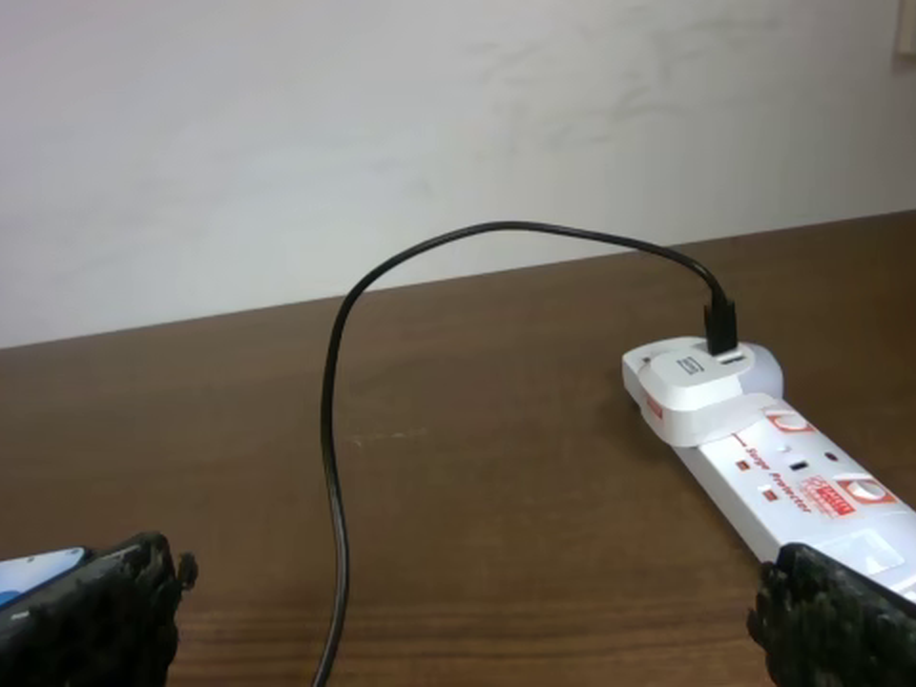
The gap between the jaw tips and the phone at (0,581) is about three hundred eighty-six millimetres.
